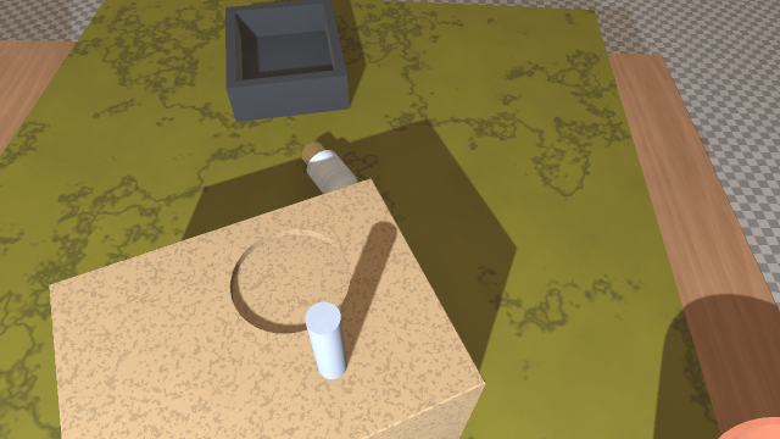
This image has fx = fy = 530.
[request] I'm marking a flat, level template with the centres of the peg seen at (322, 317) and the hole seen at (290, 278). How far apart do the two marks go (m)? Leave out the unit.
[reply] 0.037
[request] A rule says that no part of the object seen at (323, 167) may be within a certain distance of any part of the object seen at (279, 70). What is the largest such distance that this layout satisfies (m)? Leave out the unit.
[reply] 0.040
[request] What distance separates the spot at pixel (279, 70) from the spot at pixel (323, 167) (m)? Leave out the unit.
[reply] 0.109
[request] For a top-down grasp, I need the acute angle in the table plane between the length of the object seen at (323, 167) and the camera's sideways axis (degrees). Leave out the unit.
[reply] 55
